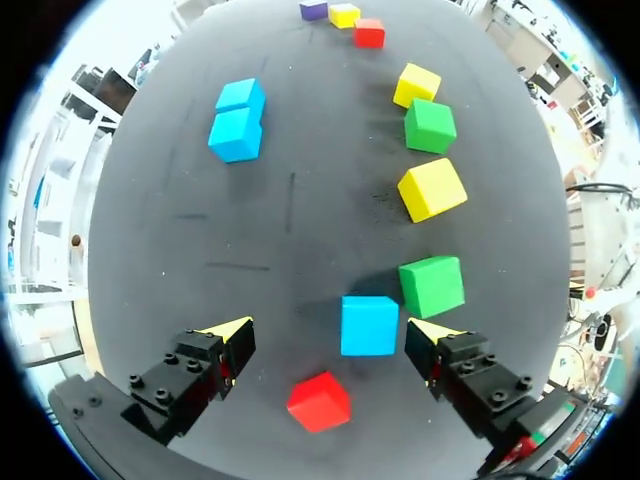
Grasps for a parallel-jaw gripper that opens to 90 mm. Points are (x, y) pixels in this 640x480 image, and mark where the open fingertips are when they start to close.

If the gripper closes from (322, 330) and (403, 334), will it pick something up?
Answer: Yes

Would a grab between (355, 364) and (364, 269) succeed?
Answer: Yes

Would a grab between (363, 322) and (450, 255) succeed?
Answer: No

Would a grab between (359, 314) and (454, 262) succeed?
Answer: No

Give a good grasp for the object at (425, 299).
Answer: [[407, 241], [439, 323]]

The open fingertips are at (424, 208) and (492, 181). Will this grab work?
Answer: No

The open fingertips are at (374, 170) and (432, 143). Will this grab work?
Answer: No

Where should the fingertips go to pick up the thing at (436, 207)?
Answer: [[422, 158], [429, 238]]

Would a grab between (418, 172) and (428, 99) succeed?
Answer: No

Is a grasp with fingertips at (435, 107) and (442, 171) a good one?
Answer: No

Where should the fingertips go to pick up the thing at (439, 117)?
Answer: [[378, 118], [466, 147]]

